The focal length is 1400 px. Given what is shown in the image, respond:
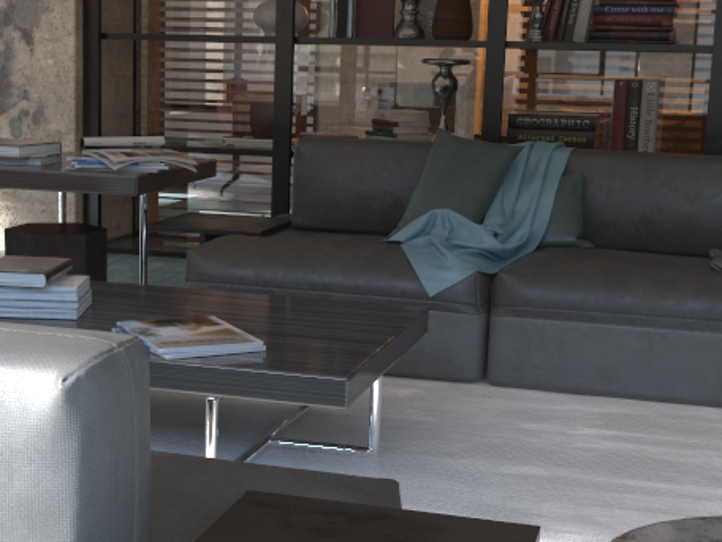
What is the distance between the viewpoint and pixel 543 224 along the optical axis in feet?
15.0

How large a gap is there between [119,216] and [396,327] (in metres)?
3.83

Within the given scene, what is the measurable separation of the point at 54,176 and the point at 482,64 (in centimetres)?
267

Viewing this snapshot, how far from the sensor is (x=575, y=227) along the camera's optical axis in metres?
4.59

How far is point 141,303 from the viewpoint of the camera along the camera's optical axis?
3.75 metres

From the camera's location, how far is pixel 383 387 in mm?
4251

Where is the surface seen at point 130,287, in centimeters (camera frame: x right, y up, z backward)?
(-66, -5, -398)

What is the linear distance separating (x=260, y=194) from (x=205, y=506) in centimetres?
522

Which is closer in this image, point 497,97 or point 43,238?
point 43,238

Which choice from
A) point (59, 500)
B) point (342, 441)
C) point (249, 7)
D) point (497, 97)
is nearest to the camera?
point (59, 500)

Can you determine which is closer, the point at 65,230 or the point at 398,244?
the point at 398,244

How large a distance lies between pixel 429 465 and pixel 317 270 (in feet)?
3.68

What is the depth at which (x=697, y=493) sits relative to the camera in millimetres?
3329

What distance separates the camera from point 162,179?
16.0ft

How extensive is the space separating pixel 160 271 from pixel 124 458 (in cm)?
477

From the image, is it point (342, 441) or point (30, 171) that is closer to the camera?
point (342, 441)

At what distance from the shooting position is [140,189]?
15.4 feet

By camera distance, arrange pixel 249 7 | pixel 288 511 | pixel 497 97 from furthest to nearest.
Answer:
pixel 249 7 → pixel 497 97 → pixel 288 511

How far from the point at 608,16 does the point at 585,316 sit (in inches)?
98.3

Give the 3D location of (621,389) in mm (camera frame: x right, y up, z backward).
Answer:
(763, -349, -4198)

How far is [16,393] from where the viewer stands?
1.46 metres

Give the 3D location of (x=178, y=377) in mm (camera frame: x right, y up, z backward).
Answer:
(-405, -236, -3082)

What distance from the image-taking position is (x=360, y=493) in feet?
6.77
